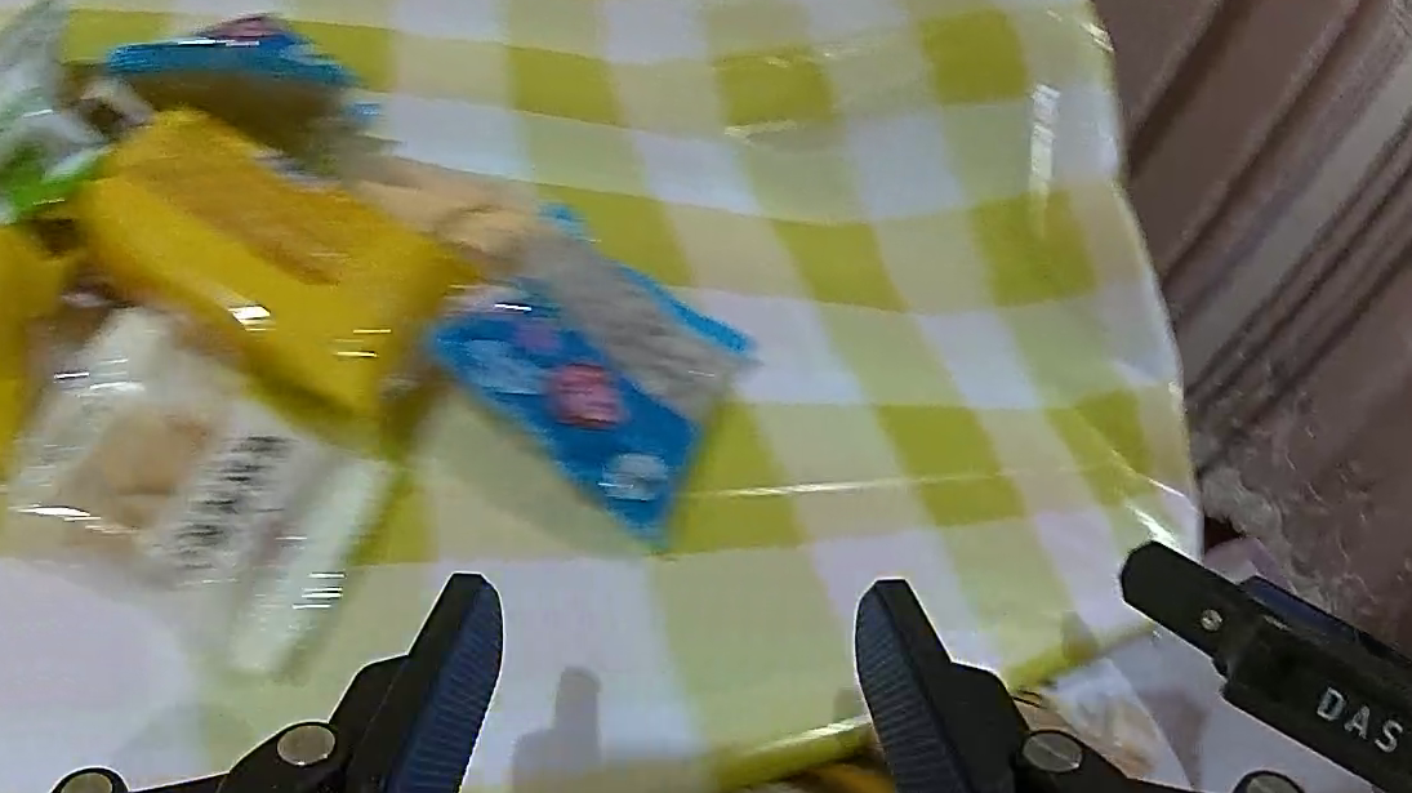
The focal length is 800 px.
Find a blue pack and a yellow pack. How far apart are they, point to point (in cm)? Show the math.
Blue pack: pixel (613, 372), depth ~ 21.9 cm
Yellow pack: pixel (197, 219), depth ~ 17.1 cm
Difference in the image plane ~ 11.0 cm
Depth difference = 21.9 - 17.1 = 4.8 cm
Total distance = sqrt(difference in the image plane**2 + depth difference**2) = sqrt(11.0**2 + 4.8**2) = 12.0 cm
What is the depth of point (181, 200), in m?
0.17
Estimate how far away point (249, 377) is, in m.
0.17
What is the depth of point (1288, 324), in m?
1.25
